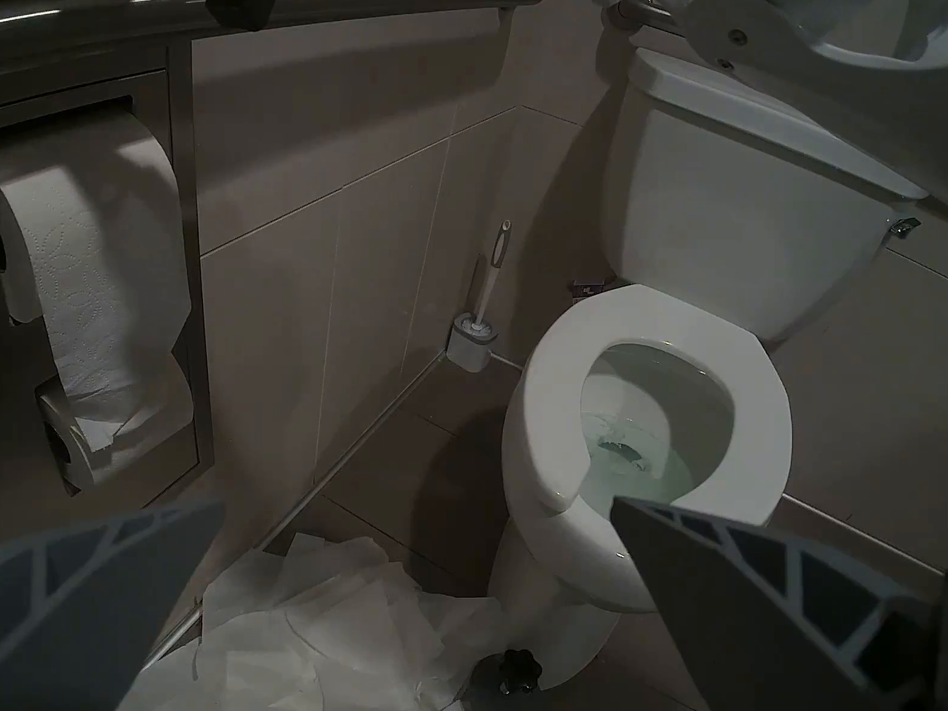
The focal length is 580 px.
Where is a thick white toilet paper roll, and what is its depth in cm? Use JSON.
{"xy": [82, 202], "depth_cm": 35.7}
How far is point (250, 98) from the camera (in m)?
0.52
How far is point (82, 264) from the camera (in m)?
0.37
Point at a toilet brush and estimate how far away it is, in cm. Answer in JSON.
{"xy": [473, 338], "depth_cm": 139.5}
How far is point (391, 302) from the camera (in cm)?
103.2
